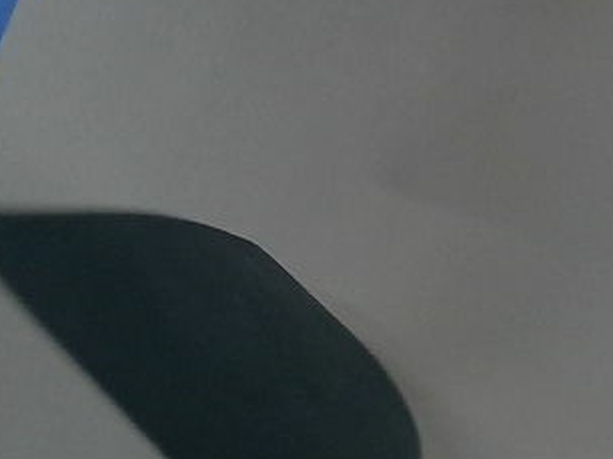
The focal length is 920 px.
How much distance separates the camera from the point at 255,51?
1.106 ft

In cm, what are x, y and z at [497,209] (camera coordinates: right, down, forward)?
(7.0, -0.7, 34.3)

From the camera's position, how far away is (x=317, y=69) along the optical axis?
0.34 metres

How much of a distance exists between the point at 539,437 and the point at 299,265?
11.0 cm

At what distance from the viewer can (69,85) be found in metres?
0.34

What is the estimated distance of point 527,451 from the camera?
0.35 meters

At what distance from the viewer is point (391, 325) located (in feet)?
1.14

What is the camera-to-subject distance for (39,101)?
1.109ft

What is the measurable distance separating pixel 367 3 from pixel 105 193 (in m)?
0.12

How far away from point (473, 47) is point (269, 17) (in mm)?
75

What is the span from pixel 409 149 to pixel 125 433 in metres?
0.15

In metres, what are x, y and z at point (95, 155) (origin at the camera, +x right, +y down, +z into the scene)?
(-0.079, -0.028, 0.340)

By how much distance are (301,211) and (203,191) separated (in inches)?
1.46

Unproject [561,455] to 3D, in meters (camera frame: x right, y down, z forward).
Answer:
(0.094, 0.084, 0.351)

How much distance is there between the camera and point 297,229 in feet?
1.12

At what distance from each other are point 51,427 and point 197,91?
13.9 cm

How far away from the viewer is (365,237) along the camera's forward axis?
0.34m

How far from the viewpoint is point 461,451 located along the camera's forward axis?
13.80 inches
